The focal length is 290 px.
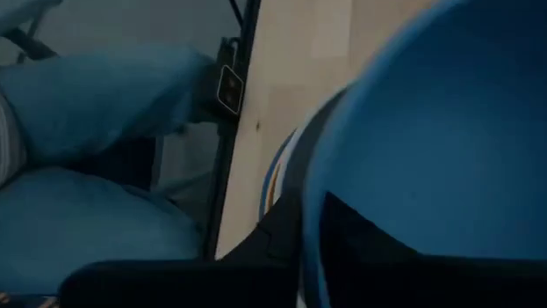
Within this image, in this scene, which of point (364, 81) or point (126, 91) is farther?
point (126, 91)

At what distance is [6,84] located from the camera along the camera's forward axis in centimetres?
54.3

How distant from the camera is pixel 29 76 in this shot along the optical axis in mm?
549

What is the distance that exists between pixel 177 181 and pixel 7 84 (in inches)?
20.07

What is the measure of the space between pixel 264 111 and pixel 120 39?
5.183ft

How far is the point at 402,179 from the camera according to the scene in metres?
0.13

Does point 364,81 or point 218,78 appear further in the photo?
point 218,78

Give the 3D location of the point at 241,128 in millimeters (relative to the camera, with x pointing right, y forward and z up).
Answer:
(-36, 328, 30)

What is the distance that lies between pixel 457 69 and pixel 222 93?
8.87 inches

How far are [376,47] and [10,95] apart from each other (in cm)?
64.4

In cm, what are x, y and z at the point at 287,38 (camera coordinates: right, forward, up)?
(1.7, 34.4, 13.9)

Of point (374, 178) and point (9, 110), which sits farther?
point (9, 110)

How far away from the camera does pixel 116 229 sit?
1.654 ft

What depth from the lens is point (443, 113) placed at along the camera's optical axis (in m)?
0.13

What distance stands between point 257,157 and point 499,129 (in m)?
0.22

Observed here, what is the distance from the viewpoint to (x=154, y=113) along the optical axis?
1.948 feet

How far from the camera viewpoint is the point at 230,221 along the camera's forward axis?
300 millimetres

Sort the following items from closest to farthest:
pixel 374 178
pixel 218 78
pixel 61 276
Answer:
1. pixel 374 178
2. pixel 218 78
3. pixel 61 276

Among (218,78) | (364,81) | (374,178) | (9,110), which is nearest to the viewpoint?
(364,81)

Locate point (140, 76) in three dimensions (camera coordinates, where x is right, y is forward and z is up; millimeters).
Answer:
(-256, 554, 150)

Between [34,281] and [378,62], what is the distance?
61.9 centimetres

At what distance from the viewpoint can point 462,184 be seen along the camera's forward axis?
5.23 inches

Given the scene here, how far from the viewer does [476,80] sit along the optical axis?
123mm
